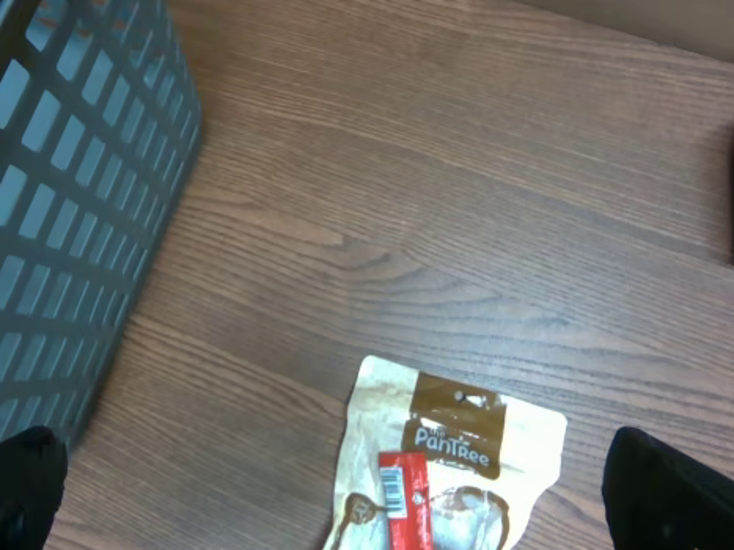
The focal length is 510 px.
What's the depth of the point at (52, 495) in this frame? No need to be exact.
86 mm, roughly.
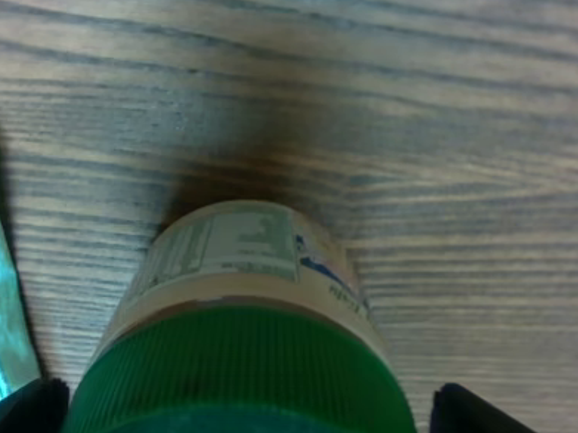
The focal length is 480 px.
What's the depth of the point at (498, 121) in this frame? No need to be exact.
136 mm, roughly.
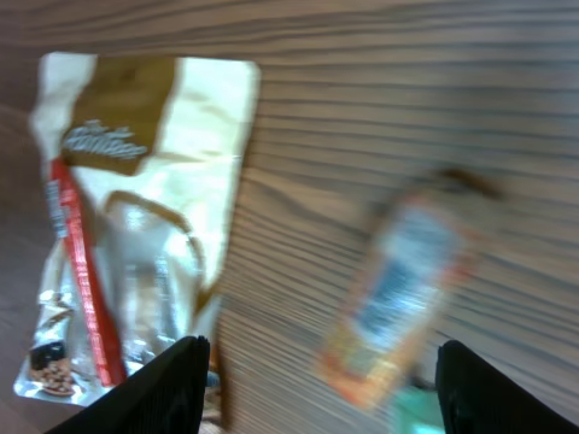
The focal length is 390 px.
What's the depth of the point at (452, 148) in this frame? No need to be exact.
146 mm, roughly.
